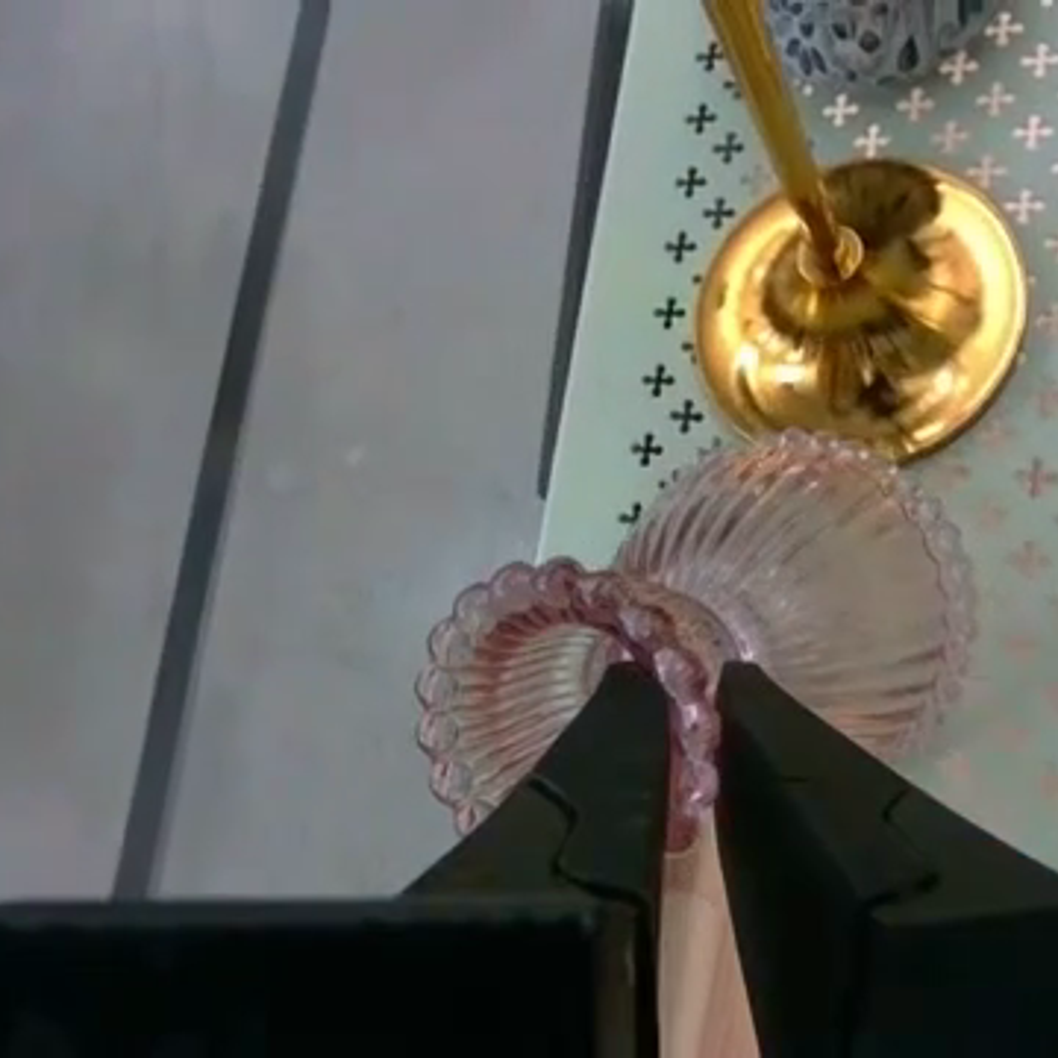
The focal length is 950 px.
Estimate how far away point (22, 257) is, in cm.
195.5
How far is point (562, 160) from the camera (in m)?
1.436
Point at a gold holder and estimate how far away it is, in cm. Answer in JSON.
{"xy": [865, 280], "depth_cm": 17.8}
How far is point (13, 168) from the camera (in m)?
2.015
